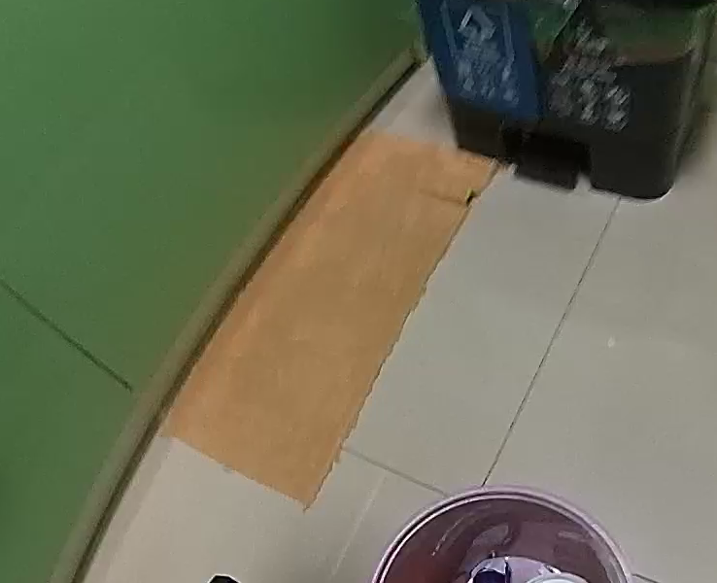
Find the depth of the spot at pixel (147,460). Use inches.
32.1 inches.
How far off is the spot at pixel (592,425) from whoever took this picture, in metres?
0.635 metres.
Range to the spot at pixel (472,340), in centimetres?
74.8 centimetres.
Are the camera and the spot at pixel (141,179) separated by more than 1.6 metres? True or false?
False.
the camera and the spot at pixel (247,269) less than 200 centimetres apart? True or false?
True.
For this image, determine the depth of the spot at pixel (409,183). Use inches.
37.1 inches.
